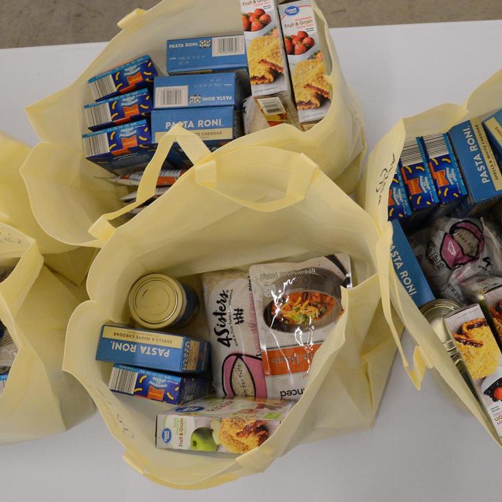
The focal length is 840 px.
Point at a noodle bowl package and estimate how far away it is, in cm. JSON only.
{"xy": [296, 317], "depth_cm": 97.3}
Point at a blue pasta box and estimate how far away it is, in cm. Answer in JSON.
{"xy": [153, 350], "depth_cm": 92.9}
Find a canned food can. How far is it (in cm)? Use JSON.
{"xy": [161, 302], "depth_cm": 98.2}
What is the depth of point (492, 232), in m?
0.953
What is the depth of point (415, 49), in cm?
102.4
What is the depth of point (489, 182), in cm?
92.0
